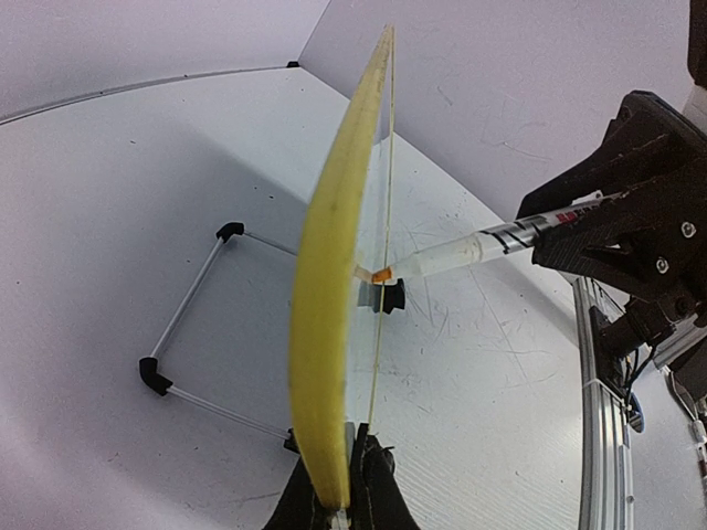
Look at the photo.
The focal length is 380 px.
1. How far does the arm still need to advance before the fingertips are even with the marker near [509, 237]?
4.6 cm or so.
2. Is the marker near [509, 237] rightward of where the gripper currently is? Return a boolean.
true
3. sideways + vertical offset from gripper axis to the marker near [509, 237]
Move the gripper 5.5 cm to the right and 4.3 cm up.
